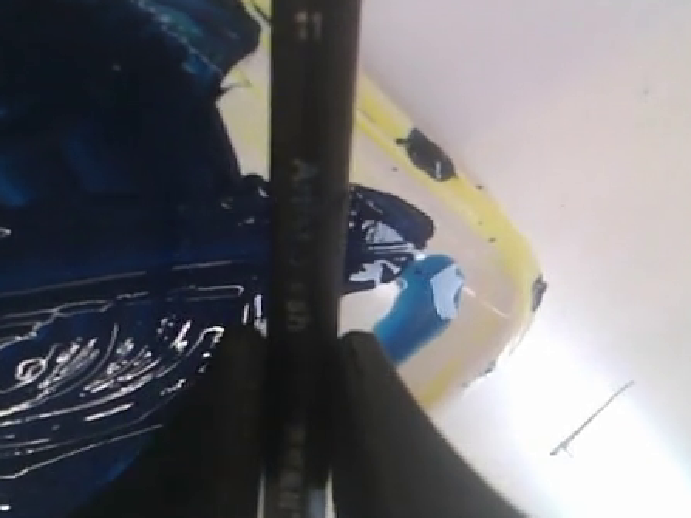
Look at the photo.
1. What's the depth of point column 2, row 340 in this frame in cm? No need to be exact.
16cm
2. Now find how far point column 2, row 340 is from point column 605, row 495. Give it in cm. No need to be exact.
22cm
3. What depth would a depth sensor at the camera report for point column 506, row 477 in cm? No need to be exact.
26cm
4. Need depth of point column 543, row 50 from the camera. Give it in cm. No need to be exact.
18cm
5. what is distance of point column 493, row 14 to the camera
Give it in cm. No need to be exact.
17cm
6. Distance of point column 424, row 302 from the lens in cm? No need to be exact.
20cm
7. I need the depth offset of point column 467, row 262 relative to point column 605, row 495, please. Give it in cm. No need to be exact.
-9cm
